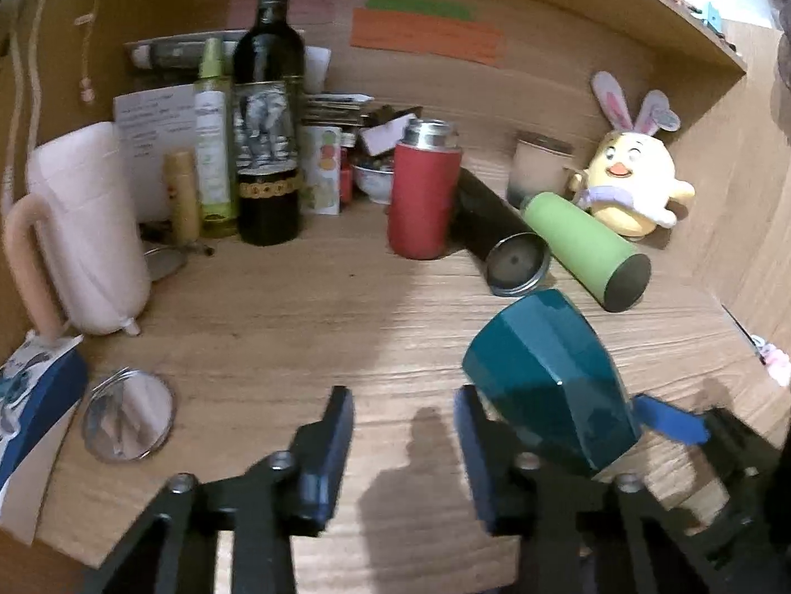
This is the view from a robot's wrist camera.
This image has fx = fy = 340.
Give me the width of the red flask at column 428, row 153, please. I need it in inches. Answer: 2.2 inches
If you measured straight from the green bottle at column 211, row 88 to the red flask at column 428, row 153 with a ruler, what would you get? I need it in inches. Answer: 8.6 inches
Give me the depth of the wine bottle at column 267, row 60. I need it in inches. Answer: 8.5 inches
